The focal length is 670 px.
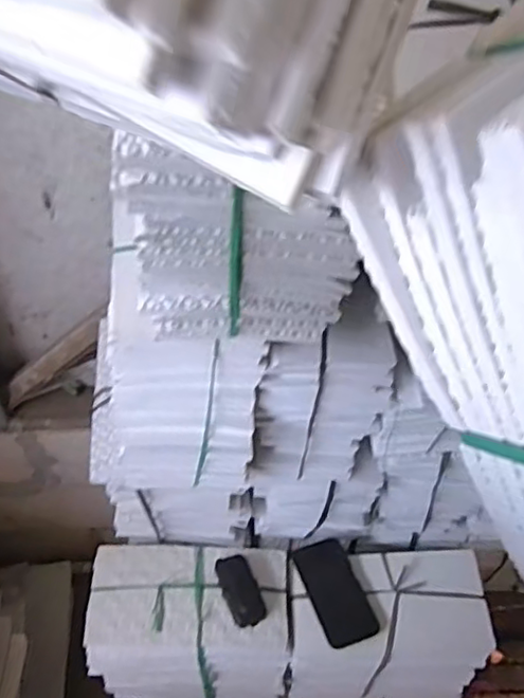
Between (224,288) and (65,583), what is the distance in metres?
1.095

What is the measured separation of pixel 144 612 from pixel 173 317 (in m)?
0.471

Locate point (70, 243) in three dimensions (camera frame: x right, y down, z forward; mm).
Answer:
(-272, -141, 995)

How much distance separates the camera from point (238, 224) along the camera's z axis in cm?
55.8

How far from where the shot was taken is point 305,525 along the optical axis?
3.195 feet

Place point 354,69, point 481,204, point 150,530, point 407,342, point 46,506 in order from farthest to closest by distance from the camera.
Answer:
1. point 46,506
2. point 150,530
3. point 407,342
4. point 481,204
5. point 354,69

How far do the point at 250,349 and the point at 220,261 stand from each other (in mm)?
133

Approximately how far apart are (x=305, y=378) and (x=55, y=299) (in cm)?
51.3

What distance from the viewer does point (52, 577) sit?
1443 mm

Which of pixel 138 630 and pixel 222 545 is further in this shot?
pixel 222 545

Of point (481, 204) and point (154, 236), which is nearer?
point (481, 204)

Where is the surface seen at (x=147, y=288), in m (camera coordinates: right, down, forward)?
(-0.102, -0.050, 0.616)

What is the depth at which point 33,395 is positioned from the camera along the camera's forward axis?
3.758 feet

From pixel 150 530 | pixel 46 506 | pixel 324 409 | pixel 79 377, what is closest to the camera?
pixel 324 409

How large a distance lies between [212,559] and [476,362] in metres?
0.723

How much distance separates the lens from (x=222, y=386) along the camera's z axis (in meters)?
0.729

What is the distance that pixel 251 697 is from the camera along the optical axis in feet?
3.843

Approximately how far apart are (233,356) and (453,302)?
16.14 inches

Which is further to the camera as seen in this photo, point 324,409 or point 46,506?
point 46,506

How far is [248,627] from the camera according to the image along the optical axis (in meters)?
0.884

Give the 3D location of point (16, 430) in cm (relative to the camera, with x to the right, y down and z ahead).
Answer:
(-43.7, 15.1, 118.1)

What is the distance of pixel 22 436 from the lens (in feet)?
4.001

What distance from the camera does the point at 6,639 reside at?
1179 mm
